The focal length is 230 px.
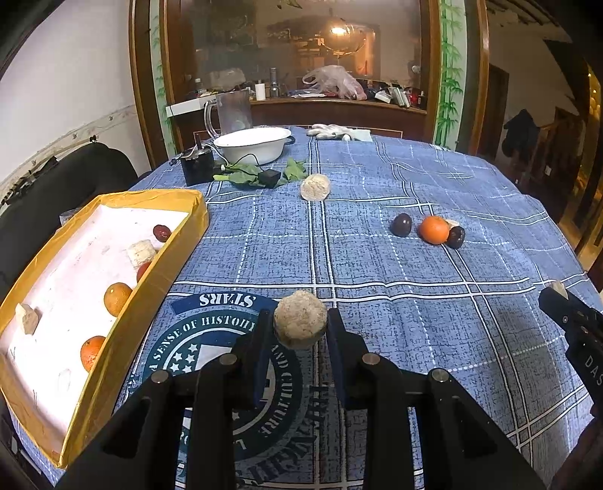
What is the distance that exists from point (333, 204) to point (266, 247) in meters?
0.113

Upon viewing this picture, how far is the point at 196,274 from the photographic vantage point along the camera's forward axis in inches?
8.25

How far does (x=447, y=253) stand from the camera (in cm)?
22.4

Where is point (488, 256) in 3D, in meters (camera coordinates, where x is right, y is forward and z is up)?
(0.233, 0.217, -0.001)

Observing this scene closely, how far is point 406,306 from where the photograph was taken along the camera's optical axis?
176 millimetres

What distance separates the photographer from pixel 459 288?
7.31 inches

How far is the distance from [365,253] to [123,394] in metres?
0.251

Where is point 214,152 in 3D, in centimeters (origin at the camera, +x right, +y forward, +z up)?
(-15.2, 36.7, 18.3)

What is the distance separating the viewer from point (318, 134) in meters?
0.535

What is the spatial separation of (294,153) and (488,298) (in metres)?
0.426

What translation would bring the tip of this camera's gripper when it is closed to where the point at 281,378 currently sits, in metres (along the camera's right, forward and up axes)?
(-0.012, 0.007, -0.047)

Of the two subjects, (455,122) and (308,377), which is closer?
(308,377)

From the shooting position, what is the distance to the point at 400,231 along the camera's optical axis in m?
0.240

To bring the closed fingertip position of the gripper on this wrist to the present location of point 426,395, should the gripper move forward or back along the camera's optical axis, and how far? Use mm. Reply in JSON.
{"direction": "back", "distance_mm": 73}

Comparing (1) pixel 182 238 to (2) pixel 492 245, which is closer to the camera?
(1) pixel 182 238

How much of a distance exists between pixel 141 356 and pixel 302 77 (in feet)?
3.768

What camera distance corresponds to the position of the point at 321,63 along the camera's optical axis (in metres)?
0.782

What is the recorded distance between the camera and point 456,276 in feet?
0.651

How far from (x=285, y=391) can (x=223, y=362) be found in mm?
80

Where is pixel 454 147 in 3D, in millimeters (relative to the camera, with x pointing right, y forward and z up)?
(803, 915, 554)

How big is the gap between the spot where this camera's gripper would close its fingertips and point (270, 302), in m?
0.060

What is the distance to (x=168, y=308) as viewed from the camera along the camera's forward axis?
17.7 centimetres

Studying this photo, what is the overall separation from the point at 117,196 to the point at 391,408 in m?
0.400

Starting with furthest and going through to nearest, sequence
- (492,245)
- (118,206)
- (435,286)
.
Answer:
(118,206) → (492,245) → (435,286)

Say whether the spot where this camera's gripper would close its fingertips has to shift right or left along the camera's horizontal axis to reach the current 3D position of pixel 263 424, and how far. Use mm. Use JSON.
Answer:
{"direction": "left", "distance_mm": 21}

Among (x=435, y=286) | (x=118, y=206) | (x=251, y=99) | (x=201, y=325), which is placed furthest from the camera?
(x=251, y=99)
